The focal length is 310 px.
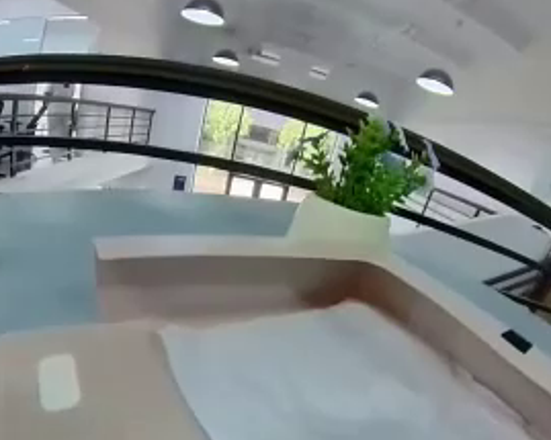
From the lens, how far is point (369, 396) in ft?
0.487

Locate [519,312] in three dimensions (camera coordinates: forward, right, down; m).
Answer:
(0.443, 0.439, 0.134)

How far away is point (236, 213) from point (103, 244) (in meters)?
0.340

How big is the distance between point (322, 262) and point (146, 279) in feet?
0.378

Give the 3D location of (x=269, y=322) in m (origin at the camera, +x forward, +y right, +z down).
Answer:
(0.211, -0.006, 0.070)

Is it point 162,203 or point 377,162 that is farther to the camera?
point 162,203

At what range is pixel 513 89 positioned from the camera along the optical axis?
13.233 ft

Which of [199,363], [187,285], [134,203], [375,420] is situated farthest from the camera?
[134,203]

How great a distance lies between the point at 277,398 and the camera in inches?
5.50

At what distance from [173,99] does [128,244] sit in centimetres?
742.6

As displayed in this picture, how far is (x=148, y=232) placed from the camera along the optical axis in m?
0.345

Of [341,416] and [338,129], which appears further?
[338,129]

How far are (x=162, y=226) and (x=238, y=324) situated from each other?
21.2cm

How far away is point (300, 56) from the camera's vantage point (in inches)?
244.19

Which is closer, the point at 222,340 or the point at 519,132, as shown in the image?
the point at 222,340

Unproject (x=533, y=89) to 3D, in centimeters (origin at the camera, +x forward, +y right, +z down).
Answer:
(364.9, 337.0, -215.1)

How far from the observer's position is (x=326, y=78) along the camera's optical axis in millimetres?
6504

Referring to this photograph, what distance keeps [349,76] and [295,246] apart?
7004 mm

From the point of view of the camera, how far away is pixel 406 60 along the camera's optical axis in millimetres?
5836

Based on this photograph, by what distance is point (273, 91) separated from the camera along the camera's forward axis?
0.853 m

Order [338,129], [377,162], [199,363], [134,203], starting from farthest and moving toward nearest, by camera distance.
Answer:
[338,129], [134,203], [377,162], [199,363]

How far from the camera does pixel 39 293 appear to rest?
0.640ft

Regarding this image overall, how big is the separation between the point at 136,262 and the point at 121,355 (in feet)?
0.166
